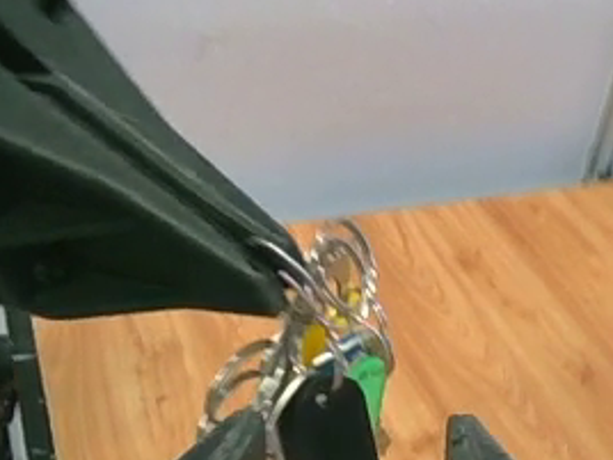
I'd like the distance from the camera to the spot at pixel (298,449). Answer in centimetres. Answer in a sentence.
The camera is separated from the spot at pixel (298,449) by 19.1 centimetres.
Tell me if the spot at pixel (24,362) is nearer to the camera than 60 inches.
Yes
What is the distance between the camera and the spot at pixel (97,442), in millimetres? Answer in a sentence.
Along the camera's viewing axis, the spot at pixel (97,442) is 697 millimetres out.
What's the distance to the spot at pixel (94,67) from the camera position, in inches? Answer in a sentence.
The camera is separated from the spot at pixel (94,67) by 8.1 inches.
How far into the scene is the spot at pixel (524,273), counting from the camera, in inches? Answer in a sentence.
From where the picture was taken, the spot at pixel (524,273) is about 36.0 inches away.
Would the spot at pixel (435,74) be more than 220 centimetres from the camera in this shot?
No
